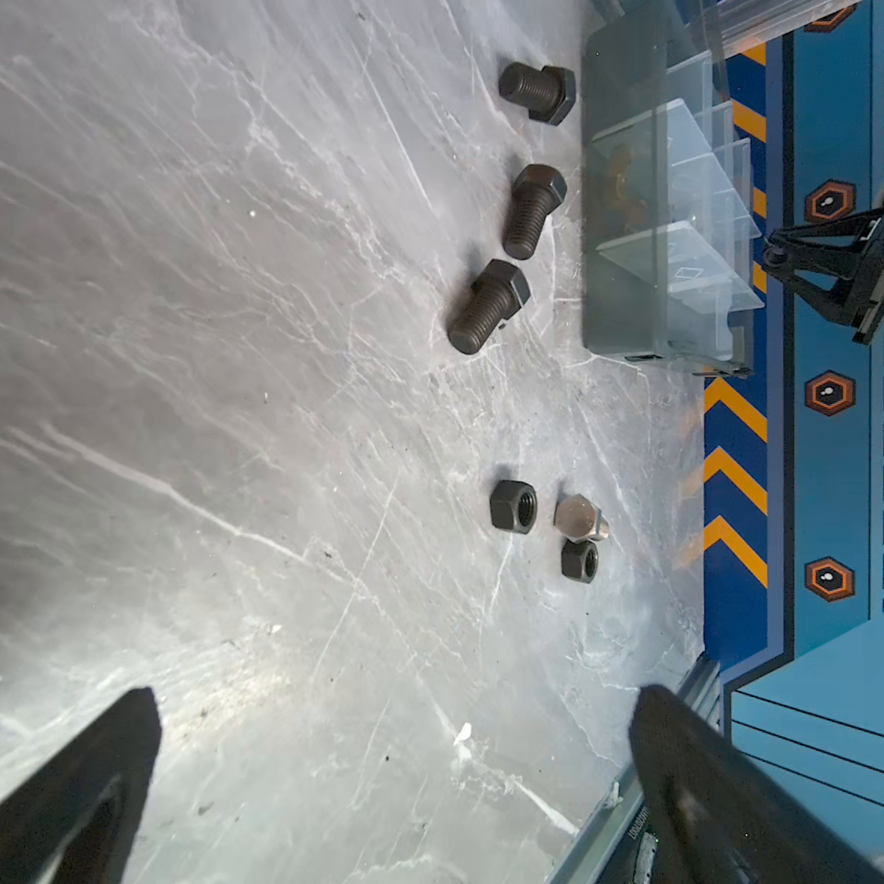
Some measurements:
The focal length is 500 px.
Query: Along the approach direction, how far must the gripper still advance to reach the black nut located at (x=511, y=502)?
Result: 5.6 inches.
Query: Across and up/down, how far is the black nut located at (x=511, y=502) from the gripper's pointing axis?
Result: 2.3 inches right / 1.9 inches down.
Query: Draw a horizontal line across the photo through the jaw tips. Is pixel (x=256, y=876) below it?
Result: Yes.
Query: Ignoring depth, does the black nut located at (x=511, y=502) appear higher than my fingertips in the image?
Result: Yes.
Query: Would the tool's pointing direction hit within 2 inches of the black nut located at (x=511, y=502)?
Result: No.
